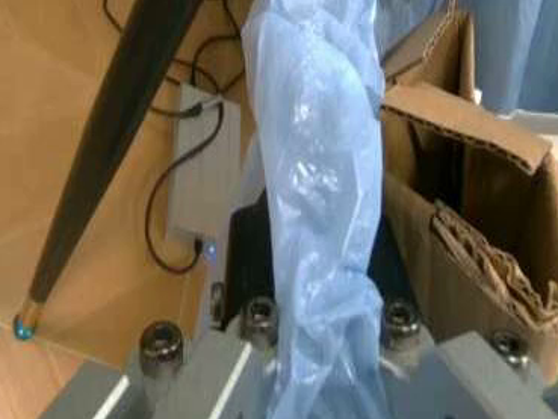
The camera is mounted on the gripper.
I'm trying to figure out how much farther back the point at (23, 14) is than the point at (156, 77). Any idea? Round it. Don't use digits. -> forty-eight centimetres
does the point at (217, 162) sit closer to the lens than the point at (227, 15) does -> yes
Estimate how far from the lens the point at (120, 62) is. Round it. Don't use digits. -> forty-two centimetres
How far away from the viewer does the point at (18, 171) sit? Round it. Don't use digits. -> eighty-one centimetres
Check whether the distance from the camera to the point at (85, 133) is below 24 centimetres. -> no
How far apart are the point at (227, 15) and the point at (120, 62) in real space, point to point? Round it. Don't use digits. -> eighty-one centimetres
